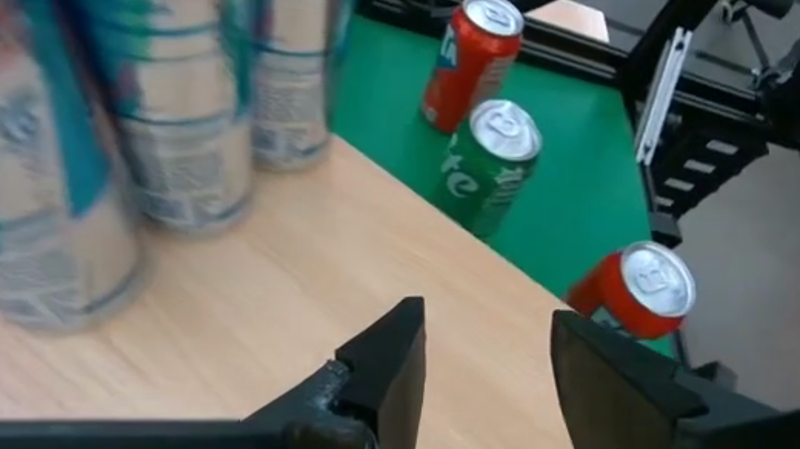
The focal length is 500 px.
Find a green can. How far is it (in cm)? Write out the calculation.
Pixel: (496, 143)
Opposite edges: (451, 142), (520, 185)
Apparent size = √((520 - 451)² + (185 - 142)²) = 81 px
Actual size ≈ 5.8 cm
Depth = focal length × actual size / apparent size = 500 × 5.8 / 81 = 35.8 cm
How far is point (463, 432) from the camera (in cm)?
20.9
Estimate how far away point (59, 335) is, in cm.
18.2
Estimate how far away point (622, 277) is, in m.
0.318
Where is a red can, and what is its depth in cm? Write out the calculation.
Pixel: (483, 37)
Opposite edges: (441, 51), (504, 76)
Apparent size = √((504 - 441)² + (76 - 51)²) = 68 px
Actual size ≈ 5.9 cm
Depth = focal length × actual size / apparent size = 500 × 5.9 / 68 = 43.4 cm
